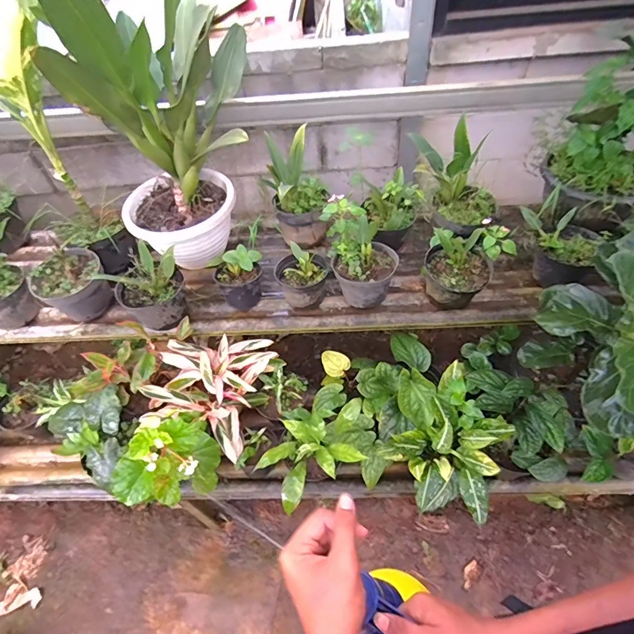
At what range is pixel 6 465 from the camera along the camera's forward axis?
1217 mm

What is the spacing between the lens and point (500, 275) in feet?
3.977

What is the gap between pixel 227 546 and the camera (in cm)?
141.7

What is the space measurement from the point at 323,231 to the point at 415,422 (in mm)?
637

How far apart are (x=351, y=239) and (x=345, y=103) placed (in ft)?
1.598

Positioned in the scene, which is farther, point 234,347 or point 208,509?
point 208,509

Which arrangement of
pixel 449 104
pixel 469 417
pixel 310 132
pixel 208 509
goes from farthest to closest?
1. pixel 310 132
2. pixel 208 509
3. pixel 449 104
4. pixel 469 417

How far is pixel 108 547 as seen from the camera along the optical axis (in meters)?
1.475

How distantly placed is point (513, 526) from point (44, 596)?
64.60 inches

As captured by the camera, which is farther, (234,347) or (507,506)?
(507,506)

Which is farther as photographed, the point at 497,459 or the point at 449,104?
the point at 449,104

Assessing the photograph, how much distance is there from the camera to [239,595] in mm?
1336

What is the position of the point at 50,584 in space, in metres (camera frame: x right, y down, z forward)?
(-0.927, 0.933, 1.402)

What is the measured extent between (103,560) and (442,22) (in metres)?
2.275

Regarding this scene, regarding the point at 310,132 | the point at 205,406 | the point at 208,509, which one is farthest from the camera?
the point at 310,132

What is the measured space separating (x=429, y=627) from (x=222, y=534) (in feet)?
4.020

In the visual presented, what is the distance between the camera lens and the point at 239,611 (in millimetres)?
1311

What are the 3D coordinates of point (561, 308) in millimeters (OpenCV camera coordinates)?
(526, -18, 867)

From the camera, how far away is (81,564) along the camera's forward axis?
56.66 inches

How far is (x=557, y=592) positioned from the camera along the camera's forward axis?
125.8 centimetres

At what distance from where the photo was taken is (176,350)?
1156 millimetres

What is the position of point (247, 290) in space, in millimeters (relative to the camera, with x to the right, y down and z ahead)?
(-193, -74, 1113)

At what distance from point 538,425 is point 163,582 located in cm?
130.2
